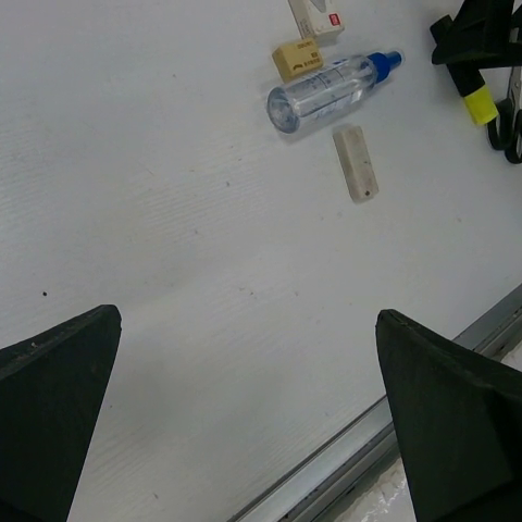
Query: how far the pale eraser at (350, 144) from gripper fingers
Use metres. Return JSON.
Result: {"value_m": 0.214}
